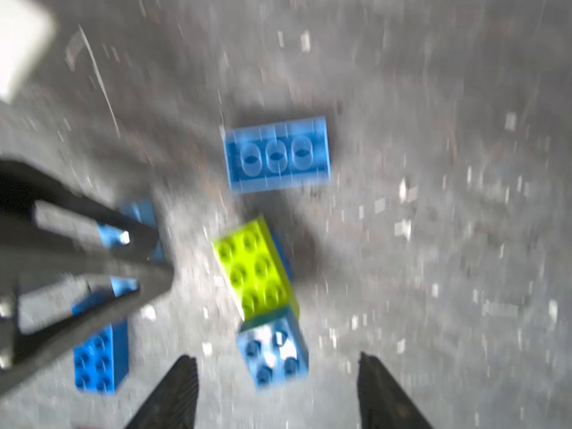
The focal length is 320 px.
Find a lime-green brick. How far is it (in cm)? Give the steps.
Position in the image: (249, 257)
Edge pixels: (232, 287), (283, 265)
Apparent span = √((283 − 232)² + (287 − 265)²) = 56 px
True span ≈ 3.3 cm
Distance from the camera = focal length × true span ÷ apparent span = 320 × 3.3 ÷ 56 = 18.9 cm
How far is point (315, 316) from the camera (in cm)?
23.3
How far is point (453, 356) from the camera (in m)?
0.229
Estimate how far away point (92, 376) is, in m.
0.236
